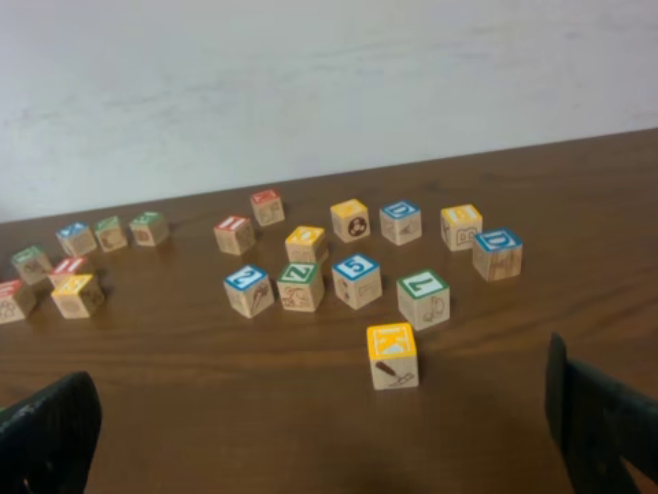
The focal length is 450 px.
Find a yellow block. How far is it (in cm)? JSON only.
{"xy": [390, 336], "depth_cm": 29.9}
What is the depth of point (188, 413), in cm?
31.1
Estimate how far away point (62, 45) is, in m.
0.547
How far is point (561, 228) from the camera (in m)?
0.424
